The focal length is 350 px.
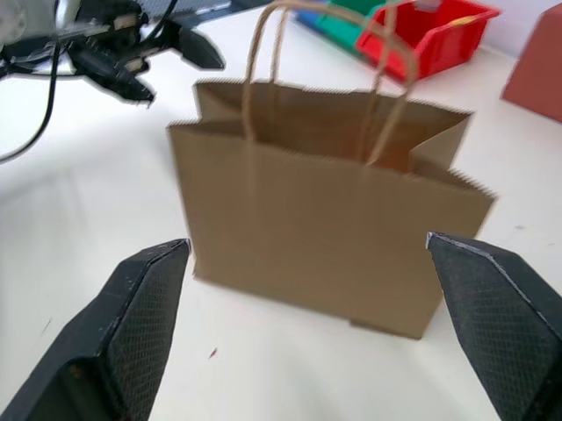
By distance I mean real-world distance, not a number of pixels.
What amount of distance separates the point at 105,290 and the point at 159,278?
12 mm

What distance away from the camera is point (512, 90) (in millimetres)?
506

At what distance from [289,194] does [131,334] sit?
161mm

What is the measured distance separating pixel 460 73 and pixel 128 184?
1.809 feet

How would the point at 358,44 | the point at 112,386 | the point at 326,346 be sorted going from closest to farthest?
the point at 112,386 < the point at 326,346 < the point at 358,44

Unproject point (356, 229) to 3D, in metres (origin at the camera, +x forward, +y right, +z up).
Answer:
(0.217, 0.050, -0.012)

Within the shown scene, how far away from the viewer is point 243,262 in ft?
0.892

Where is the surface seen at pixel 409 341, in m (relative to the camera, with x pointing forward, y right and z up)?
(0.261, 0.101, -0.100)

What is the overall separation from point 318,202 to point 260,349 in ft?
0.429

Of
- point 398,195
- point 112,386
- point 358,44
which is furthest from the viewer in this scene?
point 358,44

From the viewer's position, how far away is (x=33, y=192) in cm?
38.6

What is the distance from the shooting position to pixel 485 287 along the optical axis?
0.075 metres

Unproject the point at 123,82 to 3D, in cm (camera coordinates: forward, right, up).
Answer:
(25.9, -11.5, 9.6)

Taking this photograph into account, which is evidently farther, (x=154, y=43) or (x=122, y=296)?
(x=154, y=43)

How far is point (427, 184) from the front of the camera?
183mm

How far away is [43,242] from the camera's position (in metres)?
0.346

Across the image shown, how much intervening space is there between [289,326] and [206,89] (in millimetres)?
194

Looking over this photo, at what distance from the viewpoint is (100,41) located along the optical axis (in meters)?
0.284

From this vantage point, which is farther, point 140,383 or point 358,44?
point 358,44

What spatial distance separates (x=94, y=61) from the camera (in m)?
0.262

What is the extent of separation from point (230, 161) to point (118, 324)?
0.538 feet

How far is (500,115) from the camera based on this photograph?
1.626 feet

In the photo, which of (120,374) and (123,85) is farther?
(123,85)
